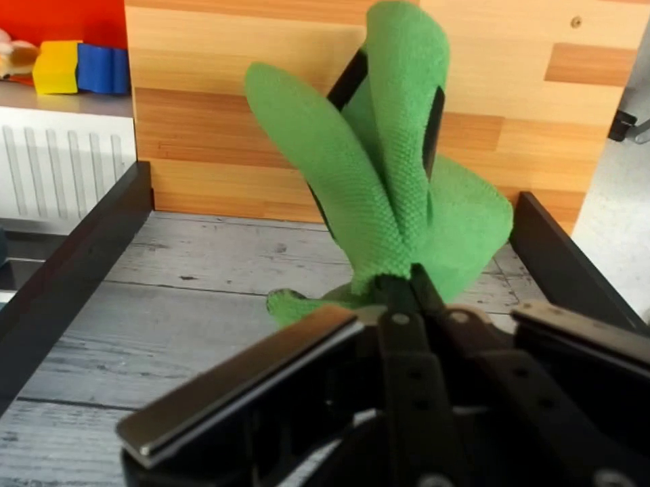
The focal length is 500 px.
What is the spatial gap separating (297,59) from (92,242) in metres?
0.20

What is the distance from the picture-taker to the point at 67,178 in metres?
0.44

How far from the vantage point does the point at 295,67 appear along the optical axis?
1.287ft

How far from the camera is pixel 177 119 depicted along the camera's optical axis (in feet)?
1.35

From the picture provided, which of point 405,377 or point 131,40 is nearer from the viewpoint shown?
point 405,377

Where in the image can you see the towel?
[357,189]

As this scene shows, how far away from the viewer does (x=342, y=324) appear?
0.12 meters

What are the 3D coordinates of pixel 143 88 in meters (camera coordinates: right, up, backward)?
(-0.147, 0.126, -0.401)

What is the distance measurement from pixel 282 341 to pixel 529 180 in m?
0.39

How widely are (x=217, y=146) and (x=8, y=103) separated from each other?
0.599ft

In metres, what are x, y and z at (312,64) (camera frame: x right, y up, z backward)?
(-0.010, 0.141, -0.391)

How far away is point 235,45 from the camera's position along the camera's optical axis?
0.39 m

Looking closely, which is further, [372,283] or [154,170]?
[154,170]

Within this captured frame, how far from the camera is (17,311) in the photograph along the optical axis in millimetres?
266

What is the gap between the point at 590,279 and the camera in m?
0.34

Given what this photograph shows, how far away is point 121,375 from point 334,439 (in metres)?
0.20

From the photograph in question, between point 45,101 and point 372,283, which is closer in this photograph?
point 372,283

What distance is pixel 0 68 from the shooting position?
0.45 m
